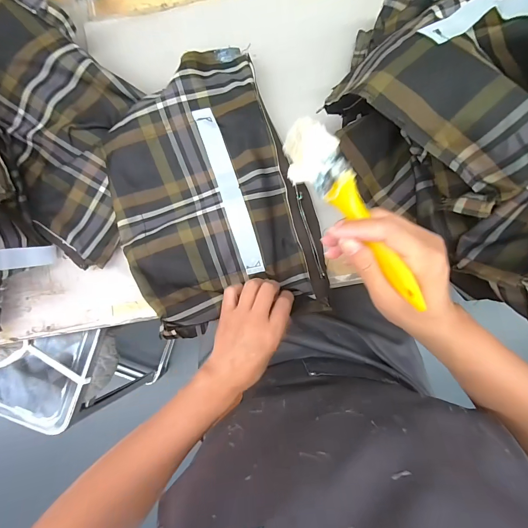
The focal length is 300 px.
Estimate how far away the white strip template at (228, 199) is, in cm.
35.7
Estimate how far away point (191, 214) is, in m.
0.32
